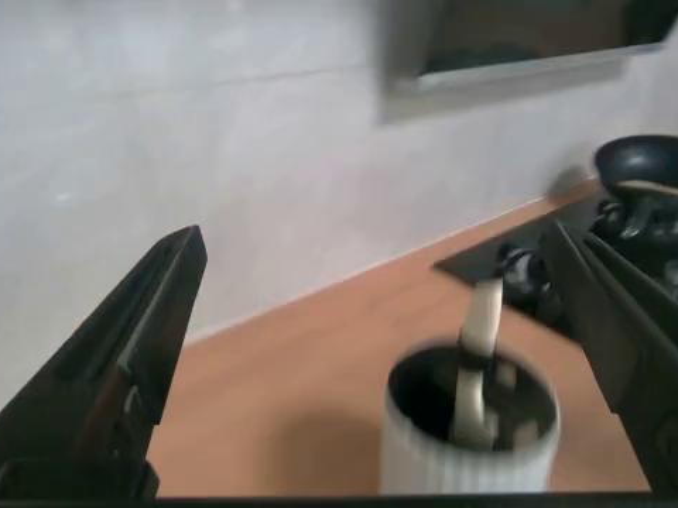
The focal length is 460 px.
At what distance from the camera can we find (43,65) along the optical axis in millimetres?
516

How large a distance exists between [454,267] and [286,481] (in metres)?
0.572

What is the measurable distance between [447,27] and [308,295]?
1.655 ft

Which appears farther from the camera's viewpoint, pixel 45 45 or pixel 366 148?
pixel 366 148

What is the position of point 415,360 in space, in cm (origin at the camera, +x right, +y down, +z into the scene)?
(6.9, 9.5, 40.7)

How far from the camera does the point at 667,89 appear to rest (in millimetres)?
1444

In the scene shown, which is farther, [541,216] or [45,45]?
[541,216]

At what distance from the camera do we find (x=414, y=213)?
3.265 feet

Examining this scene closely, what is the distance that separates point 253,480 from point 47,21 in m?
0.564

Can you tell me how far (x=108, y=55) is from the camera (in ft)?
1.804

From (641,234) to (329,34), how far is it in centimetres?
74.8

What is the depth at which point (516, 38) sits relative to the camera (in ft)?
2.611

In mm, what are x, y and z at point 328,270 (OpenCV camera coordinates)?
(-20, 31, 885)

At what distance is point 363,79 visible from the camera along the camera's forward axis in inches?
30.87

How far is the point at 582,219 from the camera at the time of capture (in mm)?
1142

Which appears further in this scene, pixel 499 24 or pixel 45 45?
pixel 499 24

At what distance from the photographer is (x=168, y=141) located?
631 millimetres

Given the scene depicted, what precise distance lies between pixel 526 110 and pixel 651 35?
32.5cm

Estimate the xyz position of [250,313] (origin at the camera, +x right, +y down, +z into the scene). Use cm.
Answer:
(-15.5, 10.6, 80.8)

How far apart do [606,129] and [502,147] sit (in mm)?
478

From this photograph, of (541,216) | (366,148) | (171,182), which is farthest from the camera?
(541,216)

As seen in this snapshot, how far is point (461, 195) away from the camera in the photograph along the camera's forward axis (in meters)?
1.071

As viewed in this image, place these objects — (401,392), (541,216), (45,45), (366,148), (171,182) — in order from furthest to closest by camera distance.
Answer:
(541,216), (366,148), (171,182), (45,45), (401,392)
